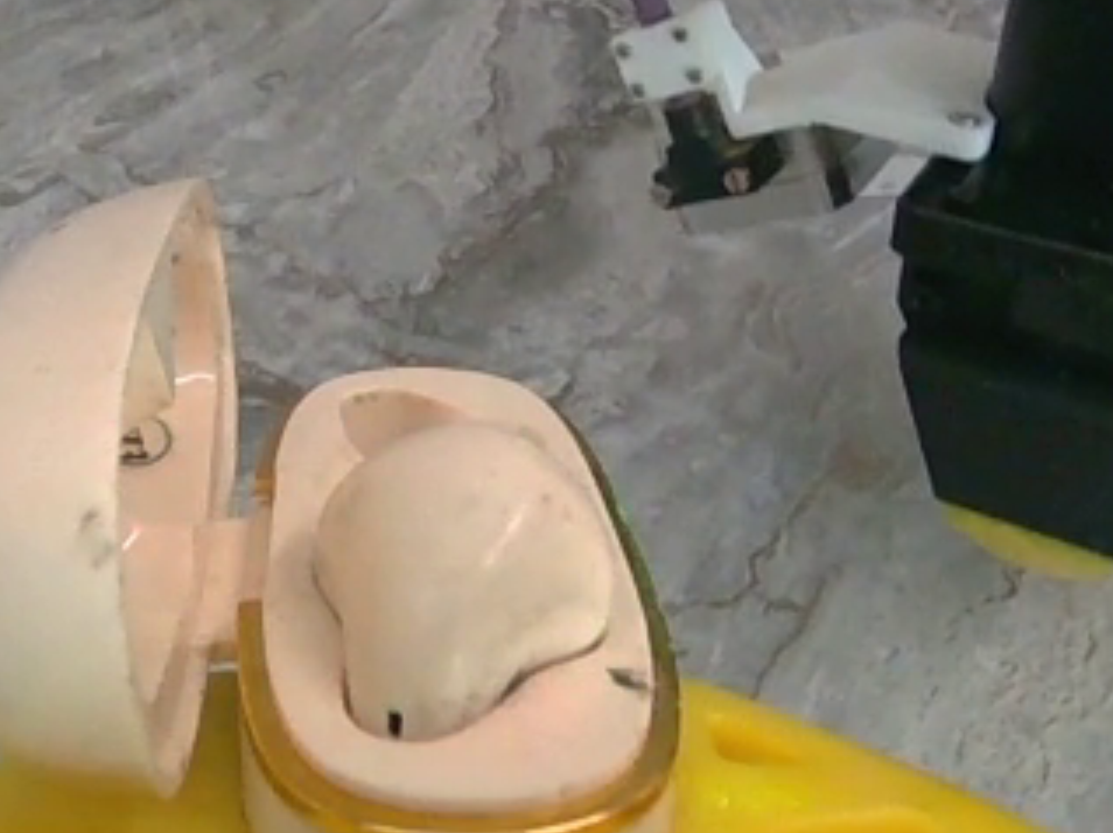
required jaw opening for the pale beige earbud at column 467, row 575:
15 mm.
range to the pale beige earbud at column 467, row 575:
67 mm.
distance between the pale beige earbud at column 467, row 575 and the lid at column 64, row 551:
19 mm.
